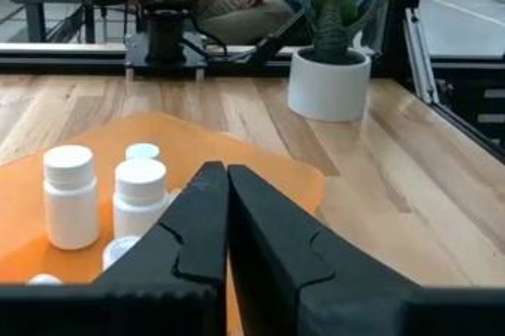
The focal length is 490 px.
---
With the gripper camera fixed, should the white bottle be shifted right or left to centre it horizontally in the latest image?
right
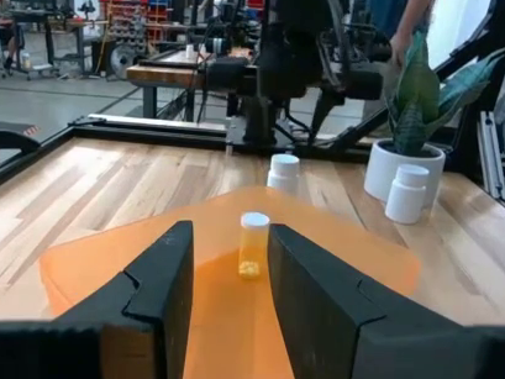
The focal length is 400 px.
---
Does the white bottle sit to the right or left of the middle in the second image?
right
